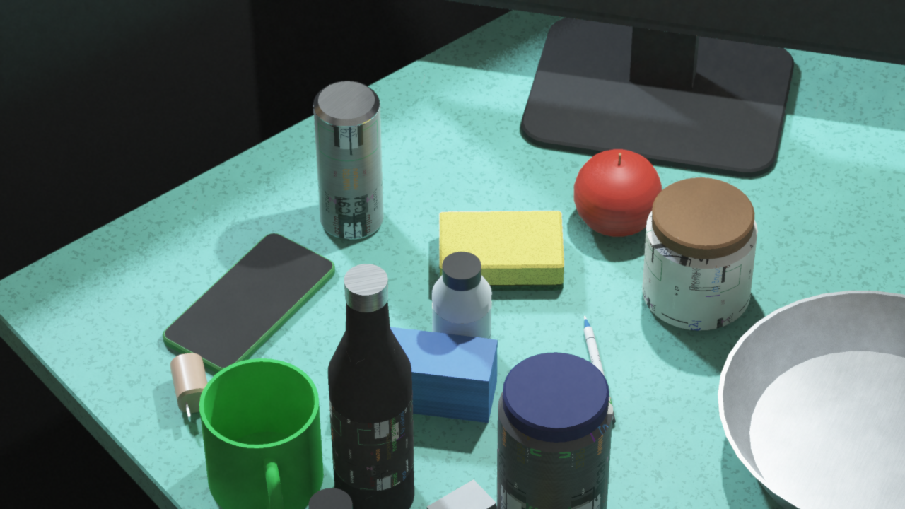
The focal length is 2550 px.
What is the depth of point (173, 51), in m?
2.245
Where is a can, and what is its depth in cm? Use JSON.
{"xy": [348, 160], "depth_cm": 203.2}
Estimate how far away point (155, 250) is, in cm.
209.3
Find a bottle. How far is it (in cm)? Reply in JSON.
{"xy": [462, 297], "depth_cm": 194.1}
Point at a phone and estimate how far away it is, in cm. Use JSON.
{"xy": [249, 302], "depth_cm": 204.0}
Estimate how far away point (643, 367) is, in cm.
200.0
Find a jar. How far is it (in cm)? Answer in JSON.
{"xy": [553, 435], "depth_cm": 175.6}
